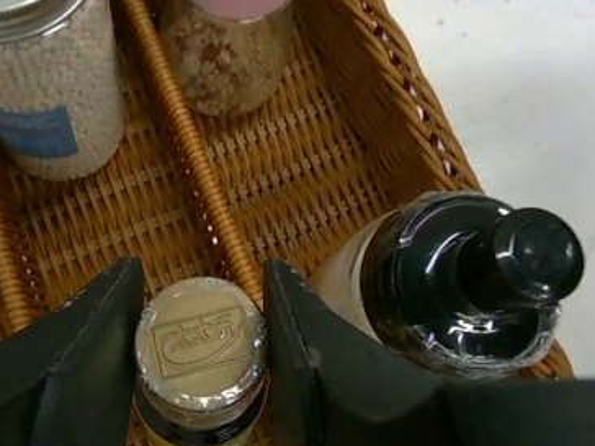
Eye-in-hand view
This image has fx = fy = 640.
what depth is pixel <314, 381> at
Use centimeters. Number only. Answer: 7.9
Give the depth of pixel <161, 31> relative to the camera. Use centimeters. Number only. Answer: 28.3
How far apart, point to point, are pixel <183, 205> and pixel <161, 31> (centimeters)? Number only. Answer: 8.1
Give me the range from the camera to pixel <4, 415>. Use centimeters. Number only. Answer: 5.8
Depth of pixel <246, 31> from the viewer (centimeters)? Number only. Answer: 25.3
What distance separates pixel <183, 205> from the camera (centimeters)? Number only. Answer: 30.1
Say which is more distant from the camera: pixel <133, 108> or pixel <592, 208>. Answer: pixel <592, 208>
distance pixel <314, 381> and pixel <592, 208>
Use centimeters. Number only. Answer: 31.8
